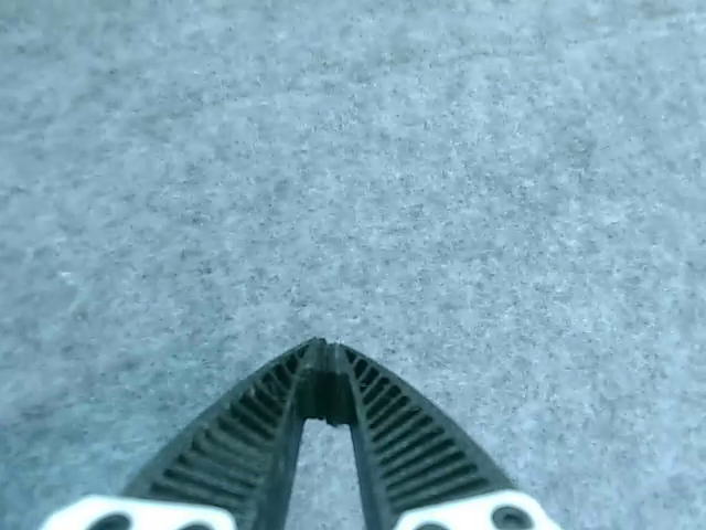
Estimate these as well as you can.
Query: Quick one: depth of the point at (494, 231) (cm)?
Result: That's 18.1 centimetres.
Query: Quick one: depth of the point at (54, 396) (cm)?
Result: Its depth is about 14.1 centimetres.
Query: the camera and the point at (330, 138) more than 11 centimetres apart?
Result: yes
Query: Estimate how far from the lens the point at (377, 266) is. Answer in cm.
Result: 16.9 centimetres or so.
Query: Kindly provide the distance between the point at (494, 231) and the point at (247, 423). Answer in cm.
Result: Somewhere around 11.8 centimetres.
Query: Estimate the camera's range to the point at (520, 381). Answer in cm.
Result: Somewhere near 16.5 centimetres.
